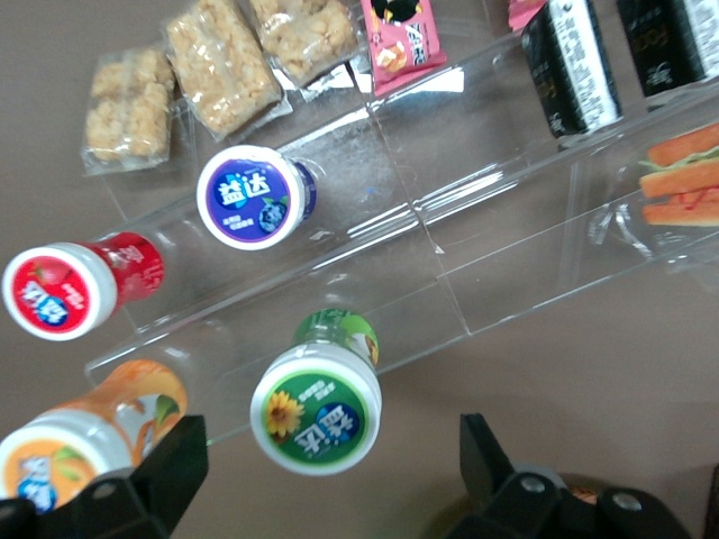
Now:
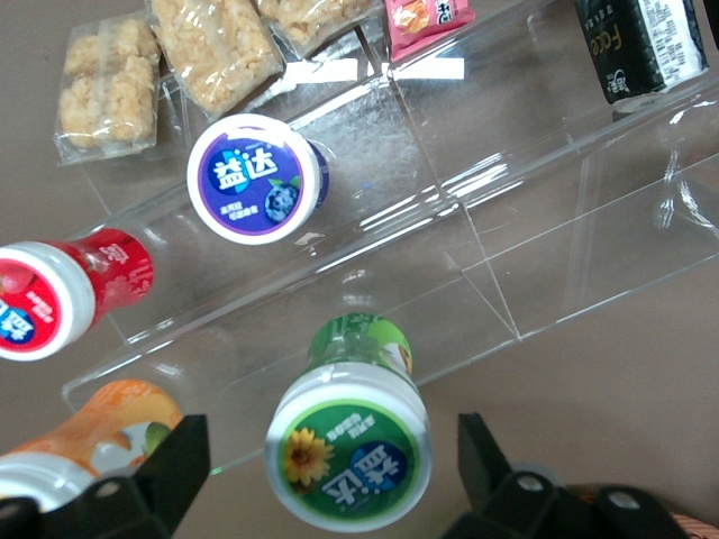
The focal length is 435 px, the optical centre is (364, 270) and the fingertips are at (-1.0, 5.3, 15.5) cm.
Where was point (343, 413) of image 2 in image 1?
[311, 380]
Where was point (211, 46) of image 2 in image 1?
[219, 76]
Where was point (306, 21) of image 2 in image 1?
[301, 59]
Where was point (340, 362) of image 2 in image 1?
[312, 343]
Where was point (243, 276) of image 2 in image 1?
[240, 276]
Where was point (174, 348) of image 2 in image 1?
[180, 335]
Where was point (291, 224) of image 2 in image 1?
[280, 234]
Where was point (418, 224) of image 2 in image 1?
[387, 235]
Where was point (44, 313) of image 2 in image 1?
[76, 302]
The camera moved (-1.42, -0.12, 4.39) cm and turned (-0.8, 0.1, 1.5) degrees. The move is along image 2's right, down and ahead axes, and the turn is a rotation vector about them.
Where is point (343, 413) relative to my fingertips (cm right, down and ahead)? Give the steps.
Same point in image 1: (311, 380)
Lens distortion: small
Without the rotation = (311, 380) rotated by (0.8, -0.1, -1.5) degrees = (313, 375)
Shift in y = 375 - 413 = -38 px
Pixels from centre = 375 - 270 = 105 px
Depth = (focal length * move down - pixels from centre * move ahead) / shift = (435 * (-0.12) - 105 * 4.39) / (-38) = (-52.2 - 460.95) / (-38) = -513.15 / (-38) = 13.5 cm
Right of the camera = (x - centre x) * depth / focal length = (343 - 364) * 13.5 / 435 = -0.7 cm
Down from the camera = (y - centre y) * depth / focal length = (413 - 270) * 13.5 / 435 = 4.4 cm
Offset = (right, down, depth) - fingertips = (-0.7, 4.4, 13.5) - (-1.0, 5.3, 15.5) = (0.3, -0.9, -2.0) cm
Would closing now pinch that exact spot? maybe
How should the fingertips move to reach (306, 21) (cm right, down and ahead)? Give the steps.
Same point in image 1: (301, 59)
Lens distortion: small
Without the rotation = (301, 59) rotated by (0.8, -0.1, -1.5) degrees = (294, 53)
Shift in y = 53 - 21 = 32 px
Pixels from centre = 53 - 270 = -217 px
Depth = (focal length * move down - pixels from centre * move ahead) / shift = (435 * (-0.12) - (-217) * 4.39) / 32 = (-52.2 - (-952.63)) / 32 = 900.43 / 32 = 28.1 cm
Right of the camera ~ -3.8 cm
Down from the camera ~ -16.2 cm
Offset = (right, down, depth) - fingertips = (-3.8, -16.2, 28.1) - (-1.0, 5.3, 15.5) = (-2.8, -21.5, 12.6) cm
Would closing now pinch that exact spot? no
